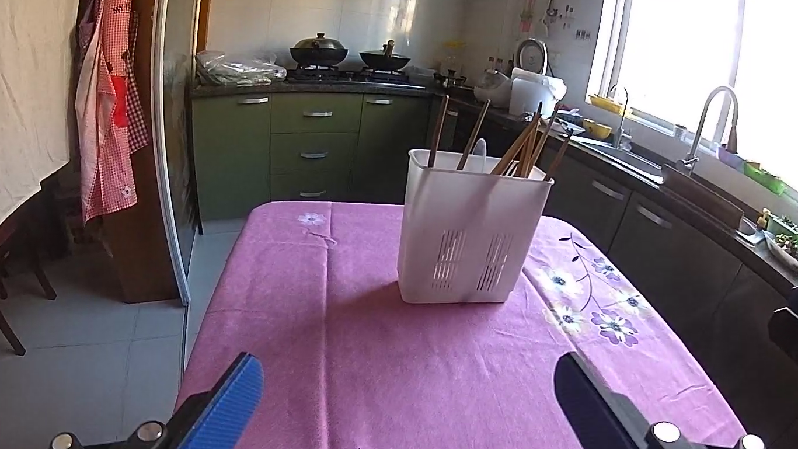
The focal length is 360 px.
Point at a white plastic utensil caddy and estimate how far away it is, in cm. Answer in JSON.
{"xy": [468, 224], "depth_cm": 34.9}
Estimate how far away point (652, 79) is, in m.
1.293
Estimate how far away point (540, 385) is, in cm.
31.7
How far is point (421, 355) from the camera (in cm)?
33.5
